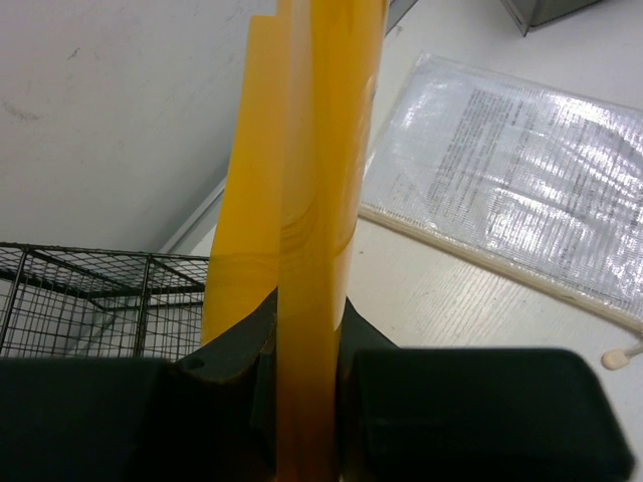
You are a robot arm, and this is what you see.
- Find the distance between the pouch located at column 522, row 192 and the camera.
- 42.6 cm.
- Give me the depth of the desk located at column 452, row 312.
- 40.1 cm.
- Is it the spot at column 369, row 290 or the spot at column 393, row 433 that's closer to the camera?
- The spot at column 393, row 433.
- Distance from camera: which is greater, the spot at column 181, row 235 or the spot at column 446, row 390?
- The spot at column 181, row 235.
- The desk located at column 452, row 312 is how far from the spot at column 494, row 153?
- 19.2 cm.
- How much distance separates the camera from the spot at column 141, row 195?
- 45.6 cm.
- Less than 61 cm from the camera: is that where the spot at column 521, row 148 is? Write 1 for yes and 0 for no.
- 1
